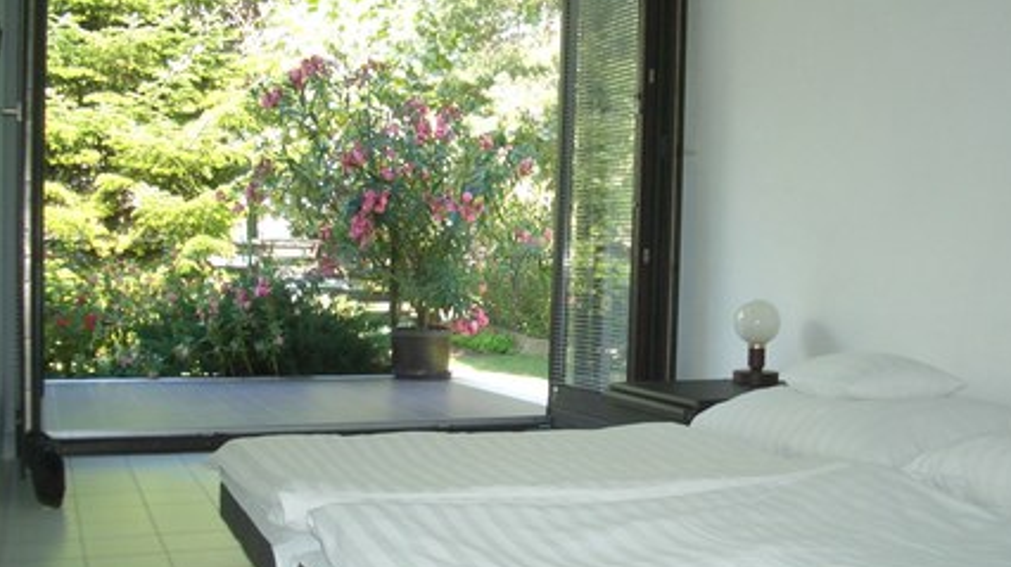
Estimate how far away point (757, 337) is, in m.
3.835
